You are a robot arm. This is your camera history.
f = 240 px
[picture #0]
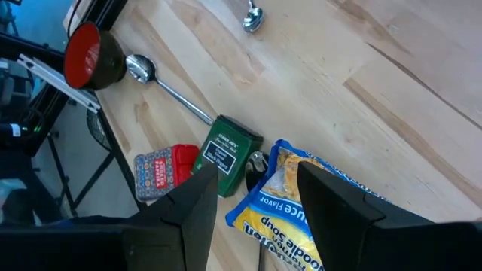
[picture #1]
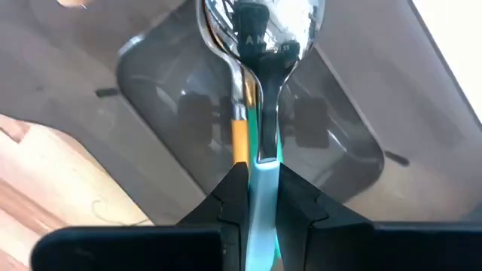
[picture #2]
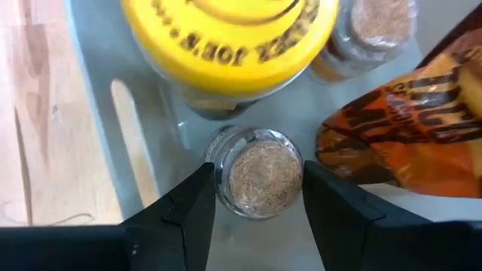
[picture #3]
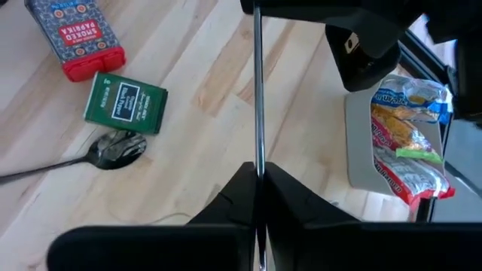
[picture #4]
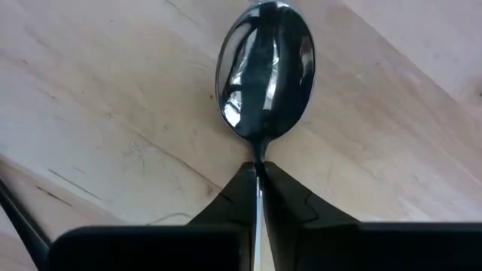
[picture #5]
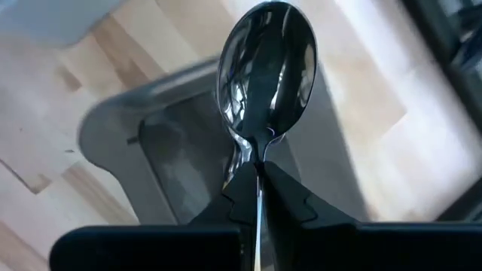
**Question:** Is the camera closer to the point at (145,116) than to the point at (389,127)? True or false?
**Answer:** true

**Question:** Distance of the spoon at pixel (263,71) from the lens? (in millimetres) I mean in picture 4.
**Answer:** From where the picture was taken, the spoon at pixel (263,71) is about 89 mm away.

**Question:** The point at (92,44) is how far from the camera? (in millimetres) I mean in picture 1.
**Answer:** The picture puts the point at (92,44) at a depth of 162 mm.

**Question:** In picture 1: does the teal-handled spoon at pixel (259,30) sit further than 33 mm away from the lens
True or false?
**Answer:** true

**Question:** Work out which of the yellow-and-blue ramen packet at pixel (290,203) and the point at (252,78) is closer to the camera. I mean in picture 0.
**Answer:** Comparing the yellow-and-blue ramen packet at pixel (290,203) with the point at (252,78), the nearer to the camera is the yellow-and-blue ramen packet at pixel (290,203).

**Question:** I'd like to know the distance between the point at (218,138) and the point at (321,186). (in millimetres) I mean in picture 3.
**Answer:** From the point at (218,138) to the point at (321,186) it is 194 mm.

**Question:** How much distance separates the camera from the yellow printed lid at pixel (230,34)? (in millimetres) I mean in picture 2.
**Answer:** From where the picture was taken, the yellow printed lid at pixel (230,34) is about 55 mm away.

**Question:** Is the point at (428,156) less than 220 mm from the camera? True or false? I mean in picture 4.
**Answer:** true

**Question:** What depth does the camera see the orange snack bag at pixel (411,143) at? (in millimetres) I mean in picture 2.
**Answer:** The distance from the camera to the orange snack bag at pixel (411,143) comes out to 100 mm.

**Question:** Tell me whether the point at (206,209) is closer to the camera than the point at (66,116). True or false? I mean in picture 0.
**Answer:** true

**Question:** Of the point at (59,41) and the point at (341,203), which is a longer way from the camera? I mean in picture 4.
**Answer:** As for the point at (59,41) and the point at (341,203), the farther away is the point at (341,203).

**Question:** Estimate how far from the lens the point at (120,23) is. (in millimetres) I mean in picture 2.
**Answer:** The distance between the lens and the point at (120,23) is 157 mm.

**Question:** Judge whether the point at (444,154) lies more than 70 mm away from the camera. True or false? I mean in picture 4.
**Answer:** true

